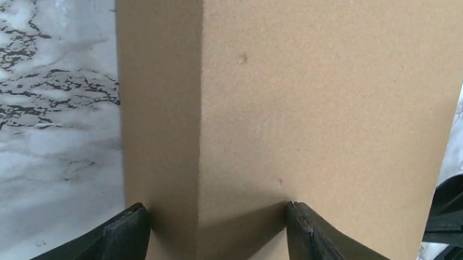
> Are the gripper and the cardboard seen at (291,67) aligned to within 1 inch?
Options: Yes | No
No
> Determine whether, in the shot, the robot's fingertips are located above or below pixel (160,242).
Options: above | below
above
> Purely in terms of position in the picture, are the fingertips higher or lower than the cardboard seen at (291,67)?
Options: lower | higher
lower
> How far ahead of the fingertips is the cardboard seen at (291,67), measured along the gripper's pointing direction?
0.8 inches
